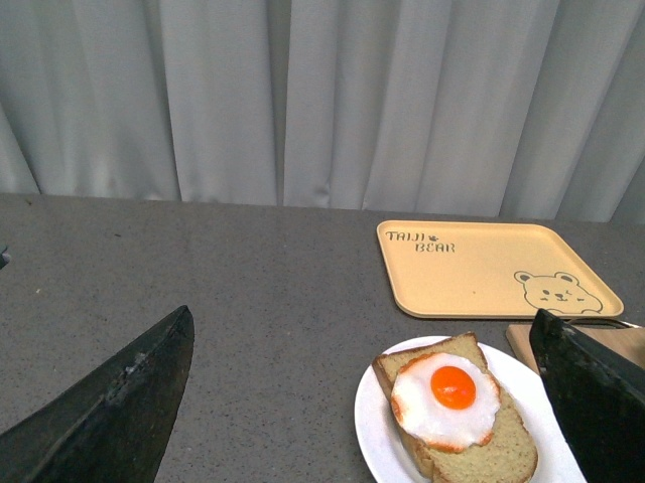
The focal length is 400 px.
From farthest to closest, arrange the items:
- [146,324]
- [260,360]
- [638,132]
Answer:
[638,132]
[146,324]
[260,360]

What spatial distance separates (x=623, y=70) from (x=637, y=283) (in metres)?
0.331

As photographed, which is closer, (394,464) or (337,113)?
(394,464)

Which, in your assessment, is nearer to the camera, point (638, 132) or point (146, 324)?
point (146, 324)

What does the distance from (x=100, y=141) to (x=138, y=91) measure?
123 mm

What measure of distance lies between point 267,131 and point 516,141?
41.2 cm

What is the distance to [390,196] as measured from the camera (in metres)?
0.720

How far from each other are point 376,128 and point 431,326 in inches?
13.23

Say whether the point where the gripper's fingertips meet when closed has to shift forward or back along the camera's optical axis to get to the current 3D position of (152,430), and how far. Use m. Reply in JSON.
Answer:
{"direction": "back", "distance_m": 0.022}

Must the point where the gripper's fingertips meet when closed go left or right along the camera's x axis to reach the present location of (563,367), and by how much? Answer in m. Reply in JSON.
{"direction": "right", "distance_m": 0.043}

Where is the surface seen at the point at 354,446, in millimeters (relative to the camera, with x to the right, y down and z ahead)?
(29, 179, 360)

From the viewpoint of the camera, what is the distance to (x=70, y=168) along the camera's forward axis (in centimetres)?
70.5

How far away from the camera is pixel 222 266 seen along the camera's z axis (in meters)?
0.577

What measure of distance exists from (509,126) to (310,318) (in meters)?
0.451

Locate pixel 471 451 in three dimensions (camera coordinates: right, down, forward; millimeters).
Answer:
(118, 161, 315)

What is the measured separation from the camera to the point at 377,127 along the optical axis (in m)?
0.654

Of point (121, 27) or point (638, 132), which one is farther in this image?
point (638, 132)

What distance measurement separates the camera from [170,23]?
0.566 m

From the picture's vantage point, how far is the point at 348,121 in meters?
0.651

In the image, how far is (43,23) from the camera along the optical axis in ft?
1.898

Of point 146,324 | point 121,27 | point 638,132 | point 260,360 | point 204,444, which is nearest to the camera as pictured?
point 204,444

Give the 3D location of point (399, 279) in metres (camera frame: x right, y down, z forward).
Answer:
(0.110, 0.045, 0.572)

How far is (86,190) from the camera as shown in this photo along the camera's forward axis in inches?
28.87

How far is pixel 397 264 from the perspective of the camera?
1.975 feet

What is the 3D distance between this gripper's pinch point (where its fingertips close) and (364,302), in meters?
0.432

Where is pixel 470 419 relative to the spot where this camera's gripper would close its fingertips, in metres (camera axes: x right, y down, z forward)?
(0.113, 0.119, 0.226)

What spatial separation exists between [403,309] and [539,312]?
423mm
